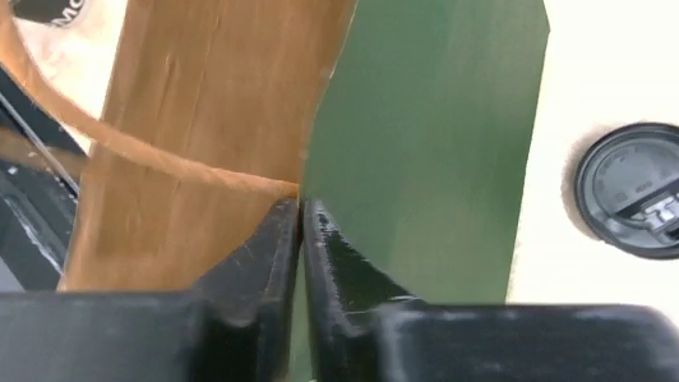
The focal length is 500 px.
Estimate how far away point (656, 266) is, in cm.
36.0
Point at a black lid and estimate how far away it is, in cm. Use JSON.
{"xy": [638, 180], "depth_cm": 35.1}
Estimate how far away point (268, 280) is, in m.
0.085
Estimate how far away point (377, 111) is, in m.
0.173
